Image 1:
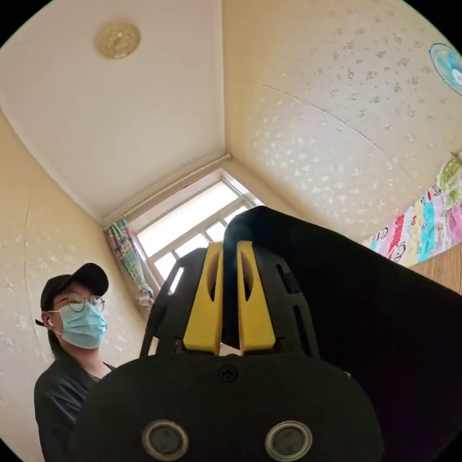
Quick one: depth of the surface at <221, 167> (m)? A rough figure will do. 2.7 m.
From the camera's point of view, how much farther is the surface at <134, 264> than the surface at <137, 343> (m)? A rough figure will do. 0.6 m.
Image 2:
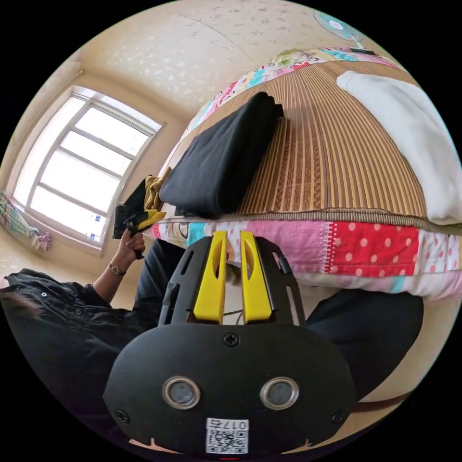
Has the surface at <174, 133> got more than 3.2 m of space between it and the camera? No.
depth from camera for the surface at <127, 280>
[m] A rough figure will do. 1.2 m.
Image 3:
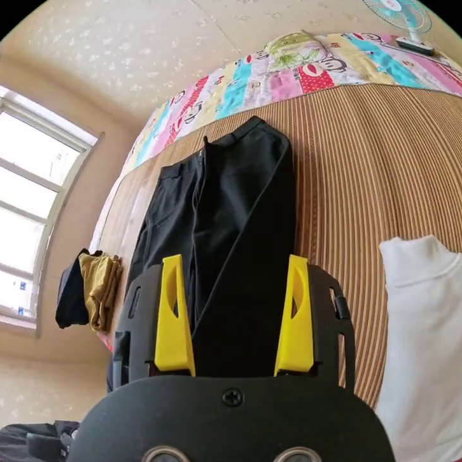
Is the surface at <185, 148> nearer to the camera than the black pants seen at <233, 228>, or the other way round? The black pants seen at <233, 228>.
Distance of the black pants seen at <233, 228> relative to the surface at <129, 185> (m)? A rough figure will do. 0.8 m.
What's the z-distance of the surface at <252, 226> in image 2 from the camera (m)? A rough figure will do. 0.2 m.
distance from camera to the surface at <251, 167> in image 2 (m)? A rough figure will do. 0.2 m.
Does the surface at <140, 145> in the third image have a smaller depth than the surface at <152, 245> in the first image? Yes.
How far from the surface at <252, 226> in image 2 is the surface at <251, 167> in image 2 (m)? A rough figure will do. 0.1 m.
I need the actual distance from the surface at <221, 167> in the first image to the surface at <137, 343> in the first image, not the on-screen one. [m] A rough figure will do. 2.6 m.
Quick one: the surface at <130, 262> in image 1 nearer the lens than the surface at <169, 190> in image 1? Yes.
